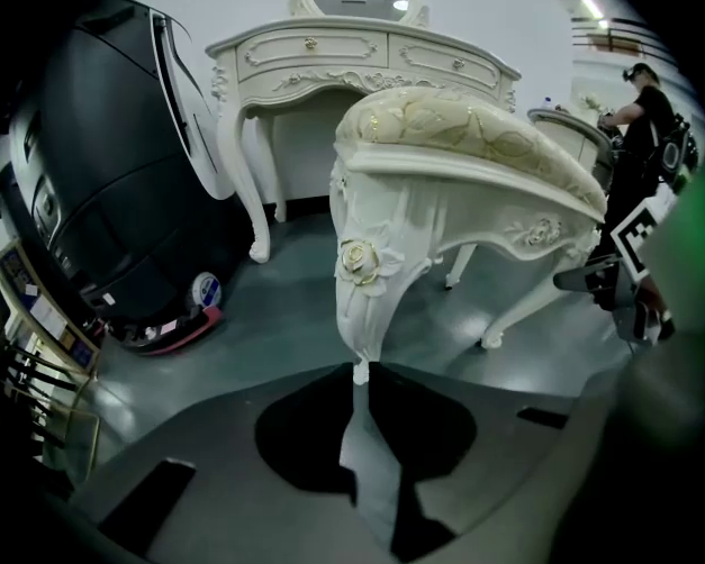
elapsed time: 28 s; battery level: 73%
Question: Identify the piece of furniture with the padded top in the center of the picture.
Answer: It is a cream-colored upholstered stool with carved legs.

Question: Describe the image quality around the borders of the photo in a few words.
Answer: Dark, with wide-angle distortion.

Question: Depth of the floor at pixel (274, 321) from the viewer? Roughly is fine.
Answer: Around 46 centimetres.

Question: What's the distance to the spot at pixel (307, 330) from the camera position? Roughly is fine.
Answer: Roughly 44 centimetres.

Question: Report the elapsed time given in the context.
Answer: The elapsed time is 28 s.

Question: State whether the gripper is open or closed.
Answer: The gripper appears to be open.

